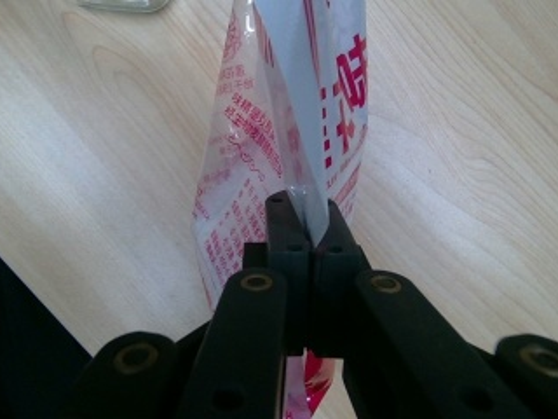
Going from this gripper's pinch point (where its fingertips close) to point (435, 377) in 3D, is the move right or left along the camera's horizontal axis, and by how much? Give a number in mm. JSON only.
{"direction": "right", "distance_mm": 16}

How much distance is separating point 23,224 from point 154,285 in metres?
0.095

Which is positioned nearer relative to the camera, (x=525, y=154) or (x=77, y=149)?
(x=77, y=149)

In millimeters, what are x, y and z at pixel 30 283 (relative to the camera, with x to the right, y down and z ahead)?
(-166, 50, 246)

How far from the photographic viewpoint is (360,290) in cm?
7.3

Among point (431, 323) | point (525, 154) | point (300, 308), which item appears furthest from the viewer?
point (525, 154)

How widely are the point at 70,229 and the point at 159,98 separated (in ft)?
0.345

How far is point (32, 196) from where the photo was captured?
244mm

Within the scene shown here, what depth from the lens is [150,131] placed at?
9.80 inches

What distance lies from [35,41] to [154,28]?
3.06 inches

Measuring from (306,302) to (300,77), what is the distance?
51 mm

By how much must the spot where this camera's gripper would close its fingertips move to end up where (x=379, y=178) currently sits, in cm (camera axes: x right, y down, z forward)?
(6.4, -2.7, 15.0)

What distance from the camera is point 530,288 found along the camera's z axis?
27.5 centimetres

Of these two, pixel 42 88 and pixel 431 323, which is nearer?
pixel 431 323

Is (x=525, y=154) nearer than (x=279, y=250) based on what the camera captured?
No

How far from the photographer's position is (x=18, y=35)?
0.240 m

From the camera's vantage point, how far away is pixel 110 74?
246 mm

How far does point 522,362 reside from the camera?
58mm

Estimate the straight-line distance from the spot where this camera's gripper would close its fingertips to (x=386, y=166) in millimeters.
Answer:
169

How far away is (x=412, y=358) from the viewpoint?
0.055m

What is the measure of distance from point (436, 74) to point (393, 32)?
42 mm

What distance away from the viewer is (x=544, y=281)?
10.84 inches

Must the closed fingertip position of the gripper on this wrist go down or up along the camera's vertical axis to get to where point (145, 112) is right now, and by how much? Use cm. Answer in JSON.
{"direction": "up", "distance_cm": 7.1}

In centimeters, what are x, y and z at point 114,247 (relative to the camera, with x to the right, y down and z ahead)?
(-11.0, 2.5, 24.9)

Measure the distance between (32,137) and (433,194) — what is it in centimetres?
27.3

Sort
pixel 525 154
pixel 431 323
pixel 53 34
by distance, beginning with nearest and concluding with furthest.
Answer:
1. pixel 431 323
2. pixel 53 34
3. pixel 525 154

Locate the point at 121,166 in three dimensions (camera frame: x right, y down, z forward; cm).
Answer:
(-10.5, -2.8, 24.8)
